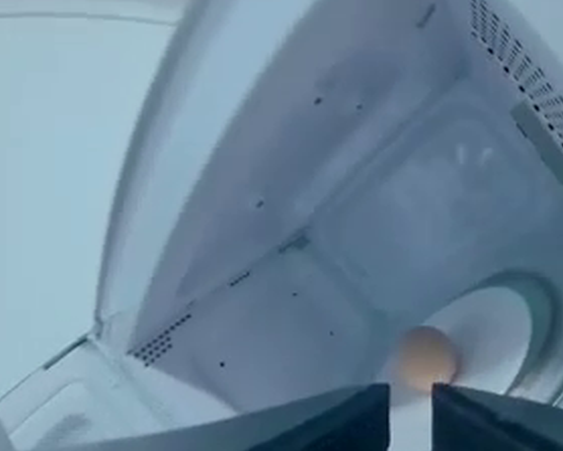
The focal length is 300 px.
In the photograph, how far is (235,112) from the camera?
145 mm

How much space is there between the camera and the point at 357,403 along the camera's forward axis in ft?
0.28

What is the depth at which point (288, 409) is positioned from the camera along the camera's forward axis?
3.36 inches

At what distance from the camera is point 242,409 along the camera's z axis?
0.794ft

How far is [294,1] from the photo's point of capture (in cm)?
10.9

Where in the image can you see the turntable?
[553,304]

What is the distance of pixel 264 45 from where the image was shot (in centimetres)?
12.3

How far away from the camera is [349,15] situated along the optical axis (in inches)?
5.47

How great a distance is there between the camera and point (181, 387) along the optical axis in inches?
9.21
